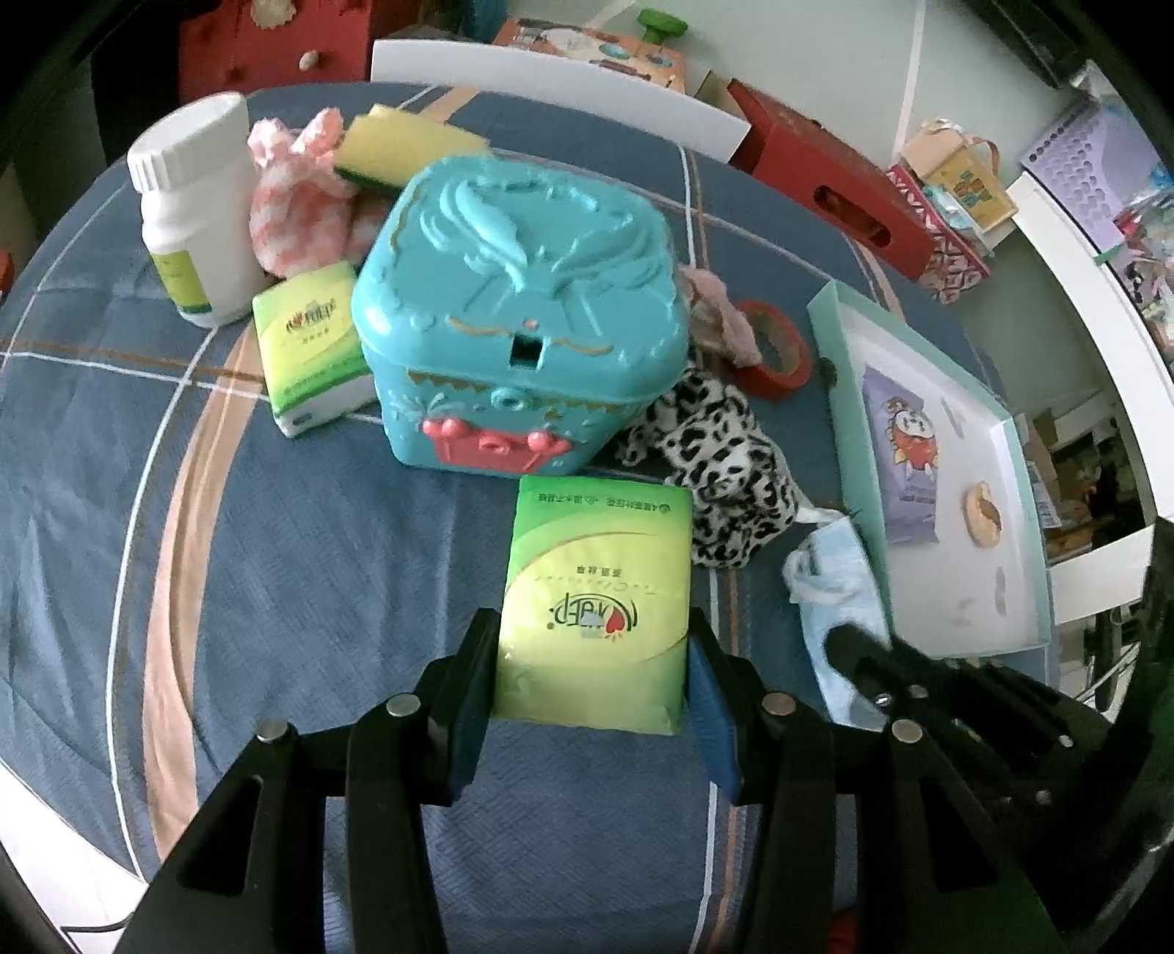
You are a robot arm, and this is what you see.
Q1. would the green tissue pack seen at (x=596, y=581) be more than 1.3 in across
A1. Yes.

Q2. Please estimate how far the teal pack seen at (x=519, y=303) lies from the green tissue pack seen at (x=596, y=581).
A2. ~2.6 in.

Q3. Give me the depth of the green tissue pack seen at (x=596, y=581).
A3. ~4.2 in.

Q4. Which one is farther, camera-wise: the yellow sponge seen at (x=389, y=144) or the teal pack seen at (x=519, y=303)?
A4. The yellow sponge.

